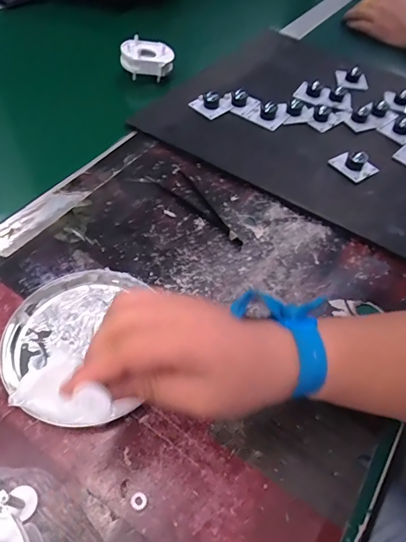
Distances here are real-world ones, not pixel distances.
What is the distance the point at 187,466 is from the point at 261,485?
0.05 m

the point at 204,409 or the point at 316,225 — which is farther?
the point at 316,225

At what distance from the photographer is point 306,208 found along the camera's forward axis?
430mm

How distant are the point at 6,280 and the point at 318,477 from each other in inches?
11.60

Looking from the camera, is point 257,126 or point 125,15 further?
point 125,15

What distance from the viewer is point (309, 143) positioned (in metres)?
0.51

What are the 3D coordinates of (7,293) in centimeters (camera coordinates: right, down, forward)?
(-16.7, 1.9, 34.8)

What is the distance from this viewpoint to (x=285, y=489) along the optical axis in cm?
27.5

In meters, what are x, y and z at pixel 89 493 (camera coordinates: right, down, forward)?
(-0.073, 0.144, 0.265)

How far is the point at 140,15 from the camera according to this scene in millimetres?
728

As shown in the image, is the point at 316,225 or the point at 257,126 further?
the point at 257,126

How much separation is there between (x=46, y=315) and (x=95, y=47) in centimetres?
60.3

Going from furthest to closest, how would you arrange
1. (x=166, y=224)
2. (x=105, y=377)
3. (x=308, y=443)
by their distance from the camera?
(x=166, y=224), (x=308, y=443), (x=105, y=377)

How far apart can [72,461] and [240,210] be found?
277mm

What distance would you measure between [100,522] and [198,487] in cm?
6.5

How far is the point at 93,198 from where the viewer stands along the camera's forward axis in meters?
0.42

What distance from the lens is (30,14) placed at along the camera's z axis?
0.71 meters

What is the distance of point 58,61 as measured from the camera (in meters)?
0.77

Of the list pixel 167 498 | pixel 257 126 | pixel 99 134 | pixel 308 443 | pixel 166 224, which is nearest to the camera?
pixel 167 498

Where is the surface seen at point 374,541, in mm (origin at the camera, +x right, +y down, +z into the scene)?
(172, 271, 410)

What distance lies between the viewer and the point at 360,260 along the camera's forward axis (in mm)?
400

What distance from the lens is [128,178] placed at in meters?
0.45

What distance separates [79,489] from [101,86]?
0.73 metres
